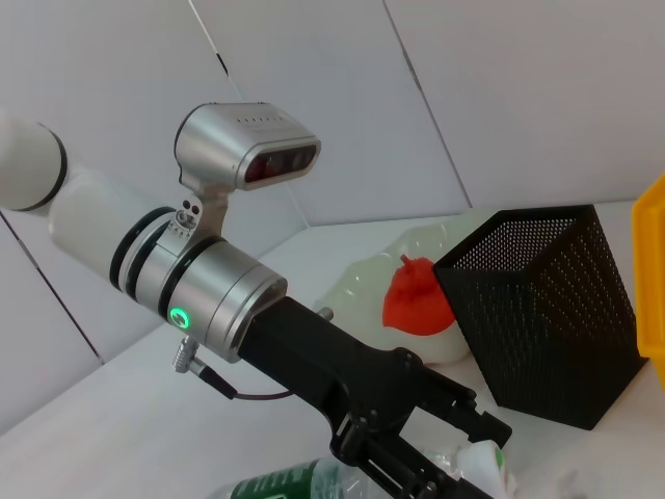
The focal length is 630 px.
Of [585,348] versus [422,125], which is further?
[422,125]

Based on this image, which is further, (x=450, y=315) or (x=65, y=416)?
(x=65, y=416)

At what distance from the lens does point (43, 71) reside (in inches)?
35.28

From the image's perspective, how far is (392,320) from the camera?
1.649 feet

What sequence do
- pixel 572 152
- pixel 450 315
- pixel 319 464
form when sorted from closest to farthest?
pixel 319 464 → pixel 450 315 → pixel 572 152

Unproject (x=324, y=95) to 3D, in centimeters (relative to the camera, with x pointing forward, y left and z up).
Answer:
(87.9, 2.1, 21.8)

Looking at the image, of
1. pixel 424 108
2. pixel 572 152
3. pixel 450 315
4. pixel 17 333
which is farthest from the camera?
pixel 17 333

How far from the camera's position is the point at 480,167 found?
2.394 feet

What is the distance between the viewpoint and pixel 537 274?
33.7 cm

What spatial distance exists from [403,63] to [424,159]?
12.4 cm

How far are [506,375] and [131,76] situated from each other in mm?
782

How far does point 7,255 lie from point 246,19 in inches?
18.71

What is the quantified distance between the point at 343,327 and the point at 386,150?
13.35 inches

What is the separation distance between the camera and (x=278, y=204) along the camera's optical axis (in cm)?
109.7

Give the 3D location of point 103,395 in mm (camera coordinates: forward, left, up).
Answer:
(804, 299, -183)

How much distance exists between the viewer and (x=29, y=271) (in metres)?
0.904

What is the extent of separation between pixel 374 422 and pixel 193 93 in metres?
0.830

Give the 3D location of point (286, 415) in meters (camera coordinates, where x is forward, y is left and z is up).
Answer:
(0.541, 0.046, -0.141)

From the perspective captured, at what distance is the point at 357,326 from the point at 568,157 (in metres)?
0.272

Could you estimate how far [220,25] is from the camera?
3.209ft

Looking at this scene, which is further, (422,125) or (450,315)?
(422,125)

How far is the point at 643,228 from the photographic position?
0.310 meters

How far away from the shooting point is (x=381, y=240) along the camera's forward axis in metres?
0.857
